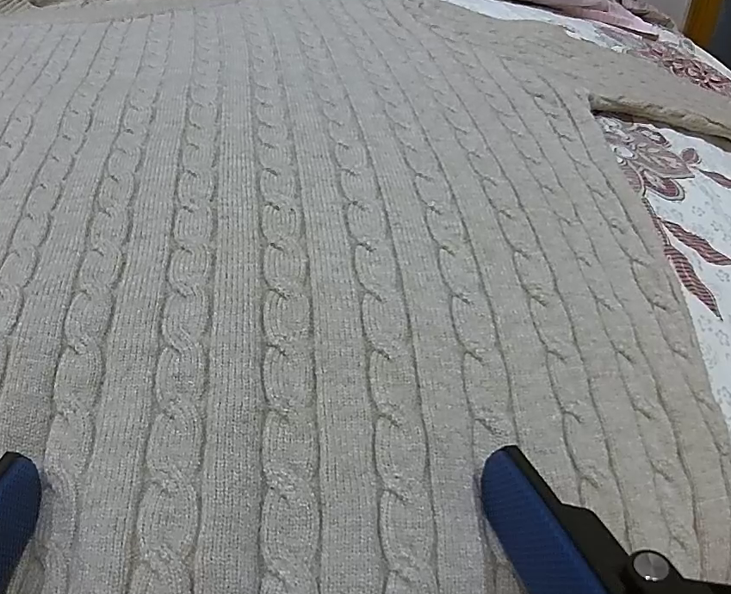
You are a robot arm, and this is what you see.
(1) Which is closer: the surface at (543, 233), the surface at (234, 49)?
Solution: the surface at (543, 233)
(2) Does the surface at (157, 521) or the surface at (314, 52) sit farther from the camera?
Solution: the surface at (314, 52)
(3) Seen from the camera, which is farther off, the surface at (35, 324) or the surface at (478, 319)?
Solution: the surface at (478, 319)
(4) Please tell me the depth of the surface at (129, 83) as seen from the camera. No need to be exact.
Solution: about 224 millimeters
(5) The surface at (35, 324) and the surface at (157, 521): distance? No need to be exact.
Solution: about 66 millimeters
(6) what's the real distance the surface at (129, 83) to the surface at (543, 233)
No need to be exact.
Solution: about 198 millimeters
